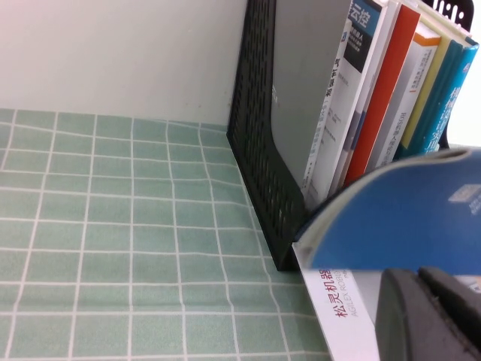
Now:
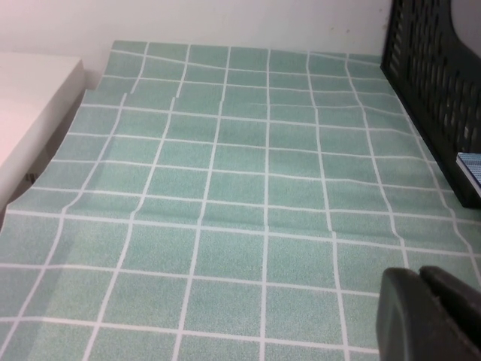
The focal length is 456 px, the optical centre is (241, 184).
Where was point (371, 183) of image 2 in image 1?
[214, 255]
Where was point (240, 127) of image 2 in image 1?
[107, 203]
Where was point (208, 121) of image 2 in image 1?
[78, 199]
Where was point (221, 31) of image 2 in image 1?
[87, 102]
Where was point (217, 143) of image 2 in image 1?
[87, 222]
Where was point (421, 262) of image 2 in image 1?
[244, 323]
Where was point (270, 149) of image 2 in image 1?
[134, 225]
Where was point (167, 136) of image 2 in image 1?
[41, 216]
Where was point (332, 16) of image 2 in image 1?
[186, 95]
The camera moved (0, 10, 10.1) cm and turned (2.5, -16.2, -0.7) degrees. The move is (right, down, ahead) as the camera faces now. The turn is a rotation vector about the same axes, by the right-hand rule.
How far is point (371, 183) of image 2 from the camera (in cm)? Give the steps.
Same point in image 1: (214, 255)
Lens distortion: small
Corrected for the turn = (214, 255) rotated by (-2.5, 16.2, 0.7) degrees = (344, 278)
Parallax in y = 278 − 183 = 95 px
Pixels from centre = 278 − 184 = 94 px
Depth = (focal length × move down − pixels from centre × move ahead) / parallax = (456 × 10 − 94 × 10.1) / 95 = (4560 − 949.4) / 95 = 3610.6 / 95 = 38.0 cm
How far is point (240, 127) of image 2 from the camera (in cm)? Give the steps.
Same point in image 1: (107, 203)
Lens distortion: small
Corrected for the turn = (107, 203) rotated by (-2.5, 16.2, 0.7) degrees = (239, 221)
Parallax in y = 221 − 127 = 94 px
Pixels from centre = 221 − 184 = 37 px
Depth = (focal length × move down − pixels from centre × move ahead) / parallax = (456 × 10 − 37 × 10.1) / 94 = (4560 − 373.7) / 94 = 4186.3 / 94 = 44.5 cm
